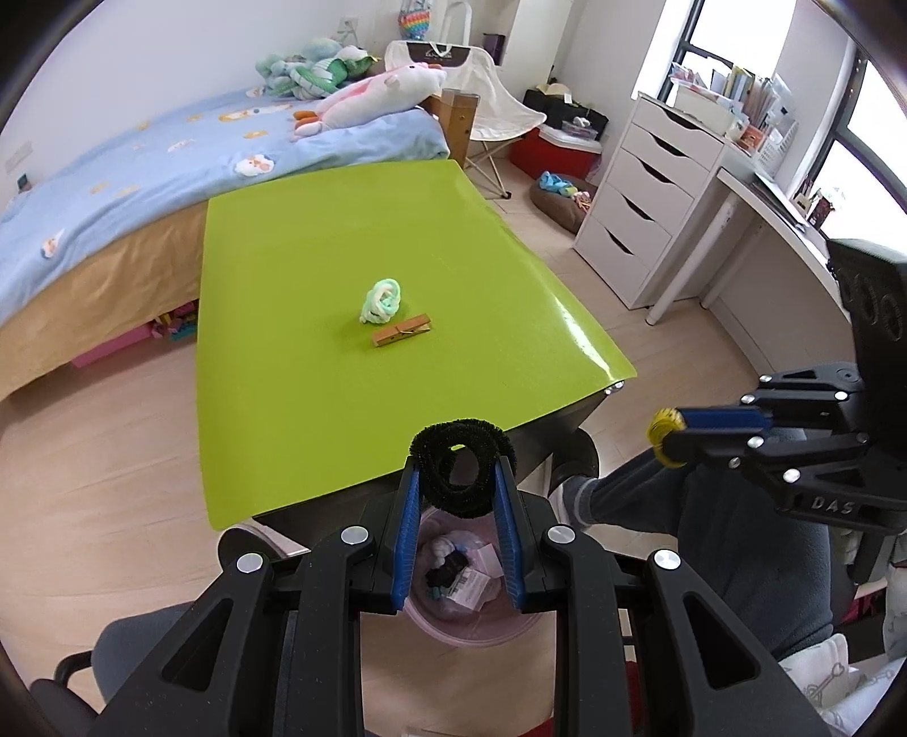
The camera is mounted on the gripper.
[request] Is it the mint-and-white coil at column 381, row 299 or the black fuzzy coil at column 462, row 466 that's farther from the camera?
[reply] The more distant is the mint-and-white coil.
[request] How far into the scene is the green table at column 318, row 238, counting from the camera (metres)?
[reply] The depth is 0.420 m.
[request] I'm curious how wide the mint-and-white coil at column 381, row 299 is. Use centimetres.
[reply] Somewhere near 3.5 cm.
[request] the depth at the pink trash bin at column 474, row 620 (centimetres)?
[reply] 47.4 cm.
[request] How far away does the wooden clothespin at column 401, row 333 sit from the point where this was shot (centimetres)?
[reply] Approximately 33.9 cm.
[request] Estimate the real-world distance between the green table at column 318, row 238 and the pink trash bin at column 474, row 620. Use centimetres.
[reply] Around 62.4 cm, point to point.
